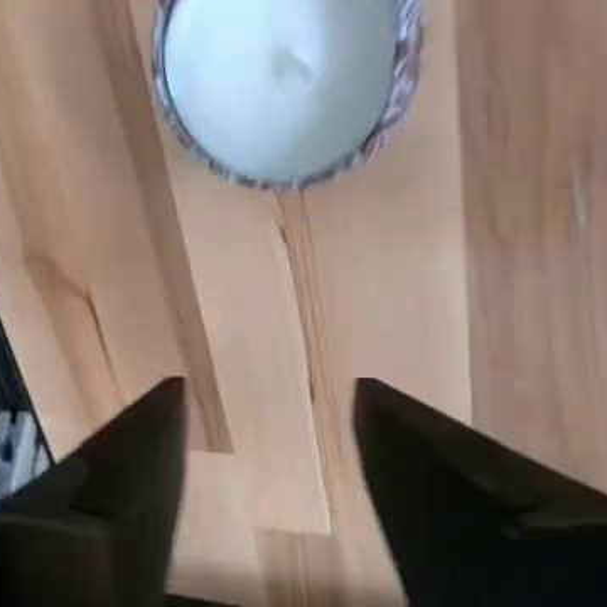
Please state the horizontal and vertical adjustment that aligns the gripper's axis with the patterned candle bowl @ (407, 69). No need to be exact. Roughly 3 cm to the right and 6 cm up.
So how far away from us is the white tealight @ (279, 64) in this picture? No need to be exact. Its depth is about 12 cm.
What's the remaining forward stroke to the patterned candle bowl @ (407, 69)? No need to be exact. Still 3 cm.
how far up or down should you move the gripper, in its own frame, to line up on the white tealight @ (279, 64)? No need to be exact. Roughly 6 cm up.
